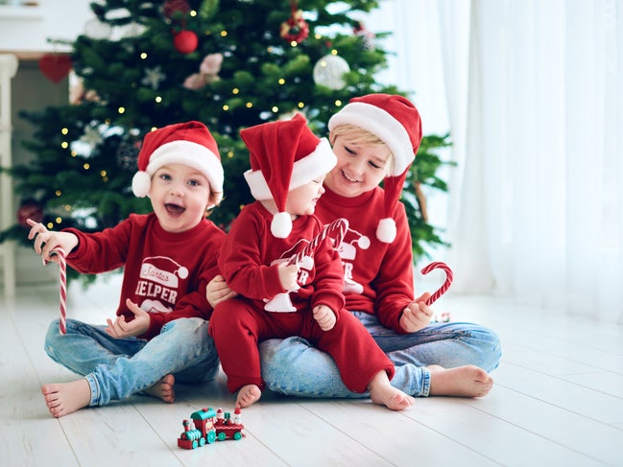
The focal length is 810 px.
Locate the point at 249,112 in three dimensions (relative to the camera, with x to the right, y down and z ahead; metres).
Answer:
(-0.24, -0.47, 3.14)

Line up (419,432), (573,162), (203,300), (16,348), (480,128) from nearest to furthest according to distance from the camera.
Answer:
1. (419,432)
2. (203,300)
3. (16,348)
4. (573,162)
5. (480,128)

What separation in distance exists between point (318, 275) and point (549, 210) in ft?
5.15

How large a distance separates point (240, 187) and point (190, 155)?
1.09 m

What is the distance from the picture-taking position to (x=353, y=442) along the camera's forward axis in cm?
149

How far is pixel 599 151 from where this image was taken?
2814 millimetres

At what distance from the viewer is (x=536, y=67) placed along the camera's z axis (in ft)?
10.1

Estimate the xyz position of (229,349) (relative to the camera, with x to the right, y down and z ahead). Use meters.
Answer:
(-0.17, 0.25, 1.74)

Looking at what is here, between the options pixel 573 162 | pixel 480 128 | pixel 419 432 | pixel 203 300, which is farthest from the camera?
pixel 480 128

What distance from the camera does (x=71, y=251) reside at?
6.18ft

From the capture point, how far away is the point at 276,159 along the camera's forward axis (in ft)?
5.60

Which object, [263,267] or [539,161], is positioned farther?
[539,161]

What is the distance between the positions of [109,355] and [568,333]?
58.4 inches

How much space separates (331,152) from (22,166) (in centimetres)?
197

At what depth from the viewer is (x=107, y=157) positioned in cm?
326

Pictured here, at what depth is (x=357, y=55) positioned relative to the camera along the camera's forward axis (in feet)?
10.3

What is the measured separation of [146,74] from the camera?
3175 mm

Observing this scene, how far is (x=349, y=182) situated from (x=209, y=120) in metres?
1.23

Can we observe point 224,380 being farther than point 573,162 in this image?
No

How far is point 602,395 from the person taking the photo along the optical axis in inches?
72.4

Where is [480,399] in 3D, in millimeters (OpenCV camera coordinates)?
(376, 369, 1807)

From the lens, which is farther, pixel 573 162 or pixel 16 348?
pixel 573 162

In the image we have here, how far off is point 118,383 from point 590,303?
1.84 meters
